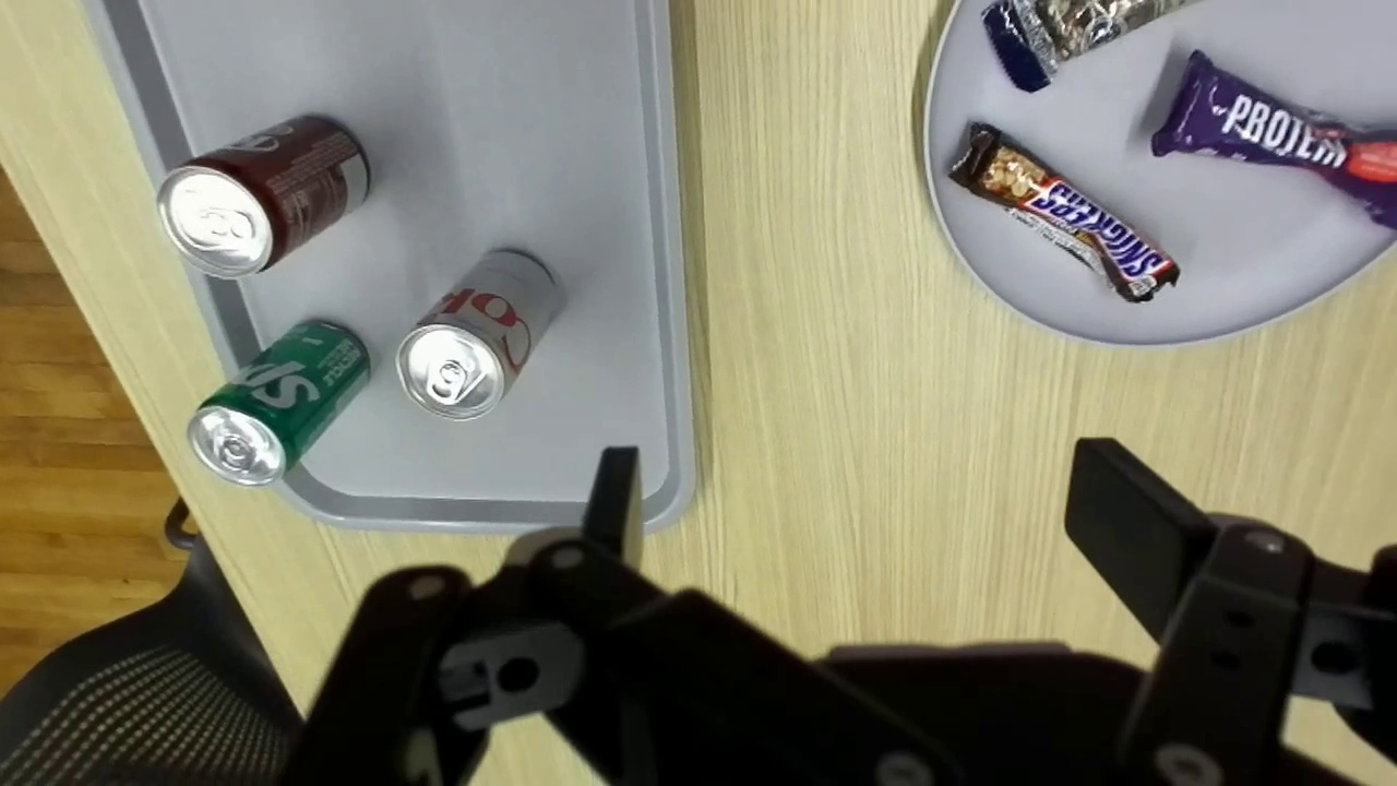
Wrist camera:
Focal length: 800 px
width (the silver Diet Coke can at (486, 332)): 5.3 centimetres.
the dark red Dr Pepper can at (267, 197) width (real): 5.7 centimetres.
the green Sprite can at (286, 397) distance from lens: 44.1 centimetres.
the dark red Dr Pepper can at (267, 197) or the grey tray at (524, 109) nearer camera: The dark red Dr Pepper can.
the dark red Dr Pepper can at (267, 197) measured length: 10.7 centimetres.
